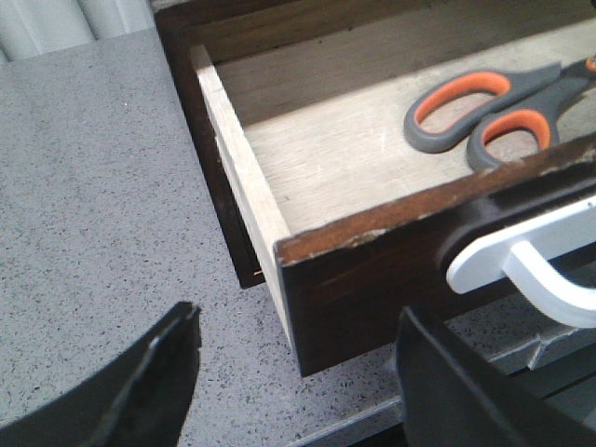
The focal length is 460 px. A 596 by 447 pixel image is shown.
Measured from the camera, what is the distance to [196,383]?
298 mm

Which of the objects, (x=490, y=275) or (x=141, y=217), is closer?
(x=490, y=275)

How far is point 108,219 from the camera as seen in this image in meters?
0.410

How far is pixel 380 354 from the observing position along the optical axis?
29.9 cm

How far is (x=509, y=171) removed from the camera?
136 millimetres

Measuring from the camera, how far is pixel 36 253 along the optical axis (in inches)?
15.31

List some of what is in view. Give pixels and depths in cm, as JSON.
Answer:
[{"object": "drawer", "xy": [372, 270], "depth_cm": 13.8}, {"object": "countertop", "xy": [84, 205], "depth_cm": 42.6}, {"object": "white handle", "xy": [531, 261], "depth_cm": 14.6}]

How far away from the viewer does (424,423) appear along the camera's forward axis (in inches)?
3.71

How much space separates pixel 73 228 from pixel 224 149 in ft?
0.880

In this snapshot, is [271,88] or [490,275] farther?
[271,88]

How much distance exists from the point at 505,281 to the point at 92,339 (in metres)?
0.280

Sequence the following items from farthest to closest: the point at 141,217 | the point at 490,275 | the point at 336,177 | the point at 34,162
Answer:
the point at 34,162
the point at 141,217
the point at 336,177
the point at 490,275

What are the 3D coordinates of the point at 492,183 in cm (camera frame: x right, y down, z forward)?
(5.6, -0.6, 13.4)

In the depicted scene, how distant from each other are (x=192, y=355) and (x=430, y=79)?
9.55 inches

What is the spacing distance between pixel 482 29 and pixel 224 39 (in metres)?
0.190

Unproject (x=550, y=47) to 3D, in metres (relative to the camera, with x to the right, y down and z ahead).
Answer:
(0.169, -0.105, 0.310)

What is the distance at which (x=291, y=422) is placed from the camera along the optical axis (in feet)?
0.905

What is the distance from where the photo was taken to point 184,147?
473mm
